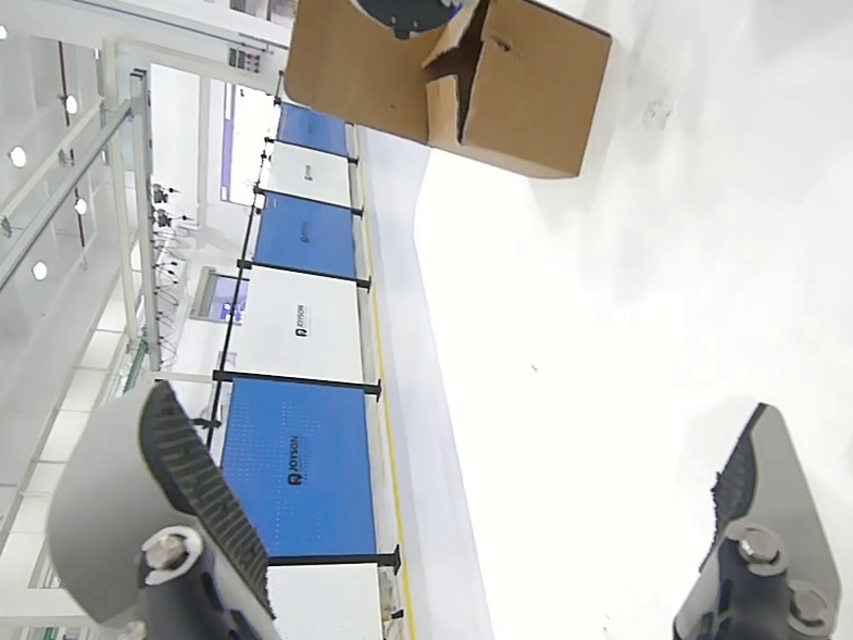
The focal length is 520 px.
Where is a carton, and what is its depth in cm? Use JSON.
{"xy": [505, 86], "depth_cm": 29.5}
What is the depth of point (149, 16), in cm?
609.3
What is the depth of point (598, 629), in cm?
26.3
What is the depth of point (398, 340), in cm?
369.1
